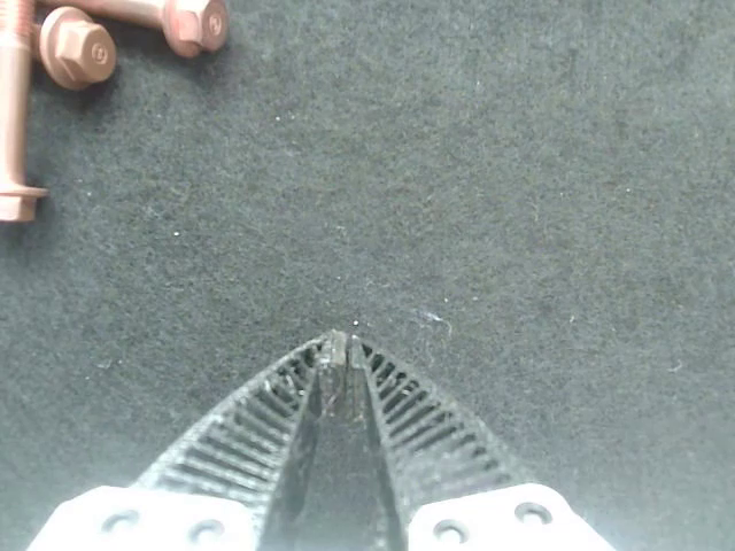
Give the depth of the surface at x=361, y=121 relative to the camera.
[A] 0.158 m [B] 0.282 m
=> A
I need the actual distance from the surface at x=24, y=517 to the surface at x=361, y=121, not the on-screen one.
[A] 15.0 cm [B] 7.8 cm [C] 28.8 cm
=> A
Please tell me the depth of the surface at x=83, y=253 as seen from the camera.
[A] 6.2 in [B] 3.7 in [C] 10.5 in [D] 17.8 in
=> A
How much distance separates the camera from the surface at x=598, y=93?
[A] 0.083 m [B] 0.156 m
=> B
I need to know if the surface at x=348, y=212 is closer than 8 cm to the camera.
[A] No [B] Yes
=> A
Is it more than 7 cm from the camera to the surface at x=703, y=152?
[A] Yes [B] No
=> A
